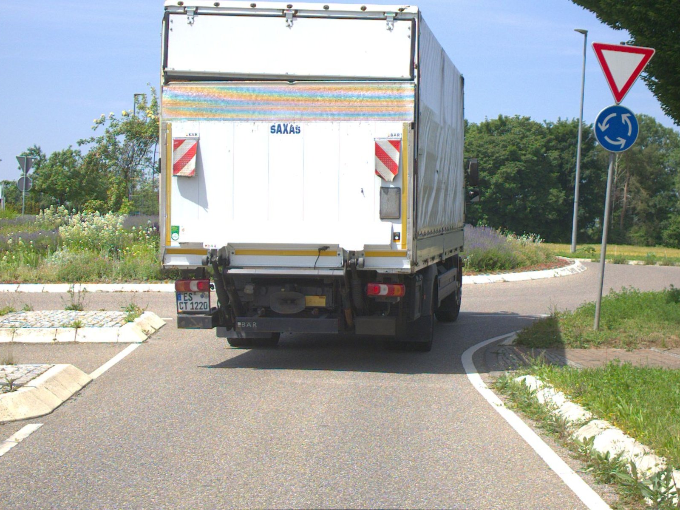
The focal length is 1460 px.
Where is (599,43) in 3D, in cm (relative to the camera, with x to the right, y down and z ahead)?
(323, -262, 1816)

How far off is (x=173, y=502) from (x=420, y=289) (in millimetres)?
7496

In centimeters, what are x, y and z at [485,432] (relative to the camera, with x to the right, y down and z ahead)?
(105, 127, 1050)

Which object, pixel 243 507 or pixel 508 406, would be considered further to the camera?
pixel 508 406

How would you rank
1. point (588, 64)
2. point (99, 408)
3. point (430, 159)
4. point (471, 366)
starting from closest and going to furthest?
point (99, 408) < point (430, 159) < point (471, 366) < point (588, 64)

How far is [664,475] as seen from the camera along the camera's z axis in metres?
8.14

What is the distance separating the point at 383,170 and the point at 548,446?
4636 millimetres

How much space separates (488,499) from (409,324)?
8230 millimetres

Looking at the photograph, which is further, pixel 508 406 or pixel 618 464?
pixel 508 406

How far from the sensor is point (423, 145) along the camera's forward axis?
1369cm

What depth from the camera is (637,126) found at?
18.4 meters

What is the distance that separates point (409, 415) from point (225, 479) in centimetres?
317

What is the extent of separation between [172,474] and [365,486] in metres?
1.16

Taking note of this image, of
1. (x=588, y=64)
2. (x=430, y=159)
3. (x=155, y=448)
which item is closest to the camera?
(x=155, y=448)

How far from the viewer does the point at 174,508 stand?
764 centimetres

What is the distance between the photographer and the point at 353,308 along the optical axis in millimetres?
14516

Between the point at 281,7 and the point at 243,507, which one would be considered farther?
the point at 281,7

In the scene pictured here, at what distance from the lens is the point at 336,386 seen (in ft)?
43.4

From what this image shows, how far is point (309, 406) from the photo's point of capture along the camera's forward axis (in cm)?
1179

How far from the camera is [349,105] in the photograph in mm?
13915

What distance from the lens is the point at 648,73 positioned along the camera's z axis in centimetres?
1837

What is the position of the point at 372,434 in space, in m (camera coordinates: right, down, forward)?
(0.23, 1.26, 10.27)

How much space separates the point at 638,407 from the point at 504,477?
201 cm
